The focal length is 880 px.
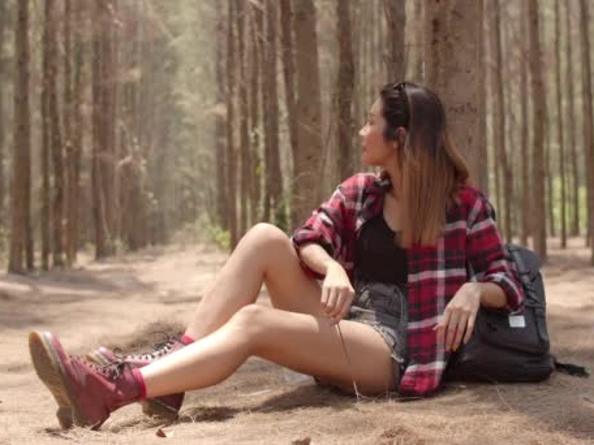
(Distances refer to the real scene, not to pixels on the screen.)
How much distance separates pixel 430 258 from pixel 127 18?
77.2 ft

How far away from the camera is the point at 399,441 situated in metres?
2.63

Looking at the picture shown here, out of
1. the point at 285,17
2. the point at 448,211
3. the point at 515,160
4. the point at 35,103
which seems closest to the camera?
the point at 448,211

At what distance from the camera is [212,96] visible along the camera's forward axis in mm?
31507

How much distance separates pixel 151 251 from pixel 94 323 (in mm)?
22784

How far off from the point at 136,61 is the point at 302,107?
22765 millimetres

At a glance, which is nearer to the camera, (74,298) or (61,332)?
(61,332)

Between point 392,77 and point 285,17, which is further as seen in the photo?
point 285,17

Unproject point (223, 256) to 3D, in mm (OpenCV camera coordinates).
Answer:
(-1723, 808, 20594)

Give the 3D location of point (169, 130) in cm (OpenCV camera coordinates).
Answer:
(-652, -472, 4512)

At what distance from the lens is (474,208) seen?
337 centimetres

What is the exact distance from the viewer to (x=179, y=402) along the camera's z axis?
10.5 feet

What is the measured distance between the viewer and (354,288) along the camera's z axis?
3.60m

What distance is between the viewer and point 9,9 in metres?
22.9

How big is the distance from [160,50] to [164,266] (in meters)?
19.3

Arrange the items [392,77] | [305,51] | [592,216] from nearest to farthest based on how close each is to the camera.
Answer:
1. [392,77]
2. [305,51]
3. [592,216]

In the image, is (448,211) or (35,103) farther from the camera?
(35,103)

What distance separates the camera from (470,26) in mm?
4374

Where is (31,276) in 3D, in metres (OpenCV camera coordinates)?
(-4.09, 0.83, 13.51)

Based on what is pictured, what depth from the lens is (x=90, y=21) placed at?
16.6 meters

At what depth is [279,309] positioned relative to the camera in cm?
352

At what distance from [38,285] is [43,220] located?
361 centimetres

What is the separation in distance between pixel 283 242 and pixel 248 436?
0.80 meters
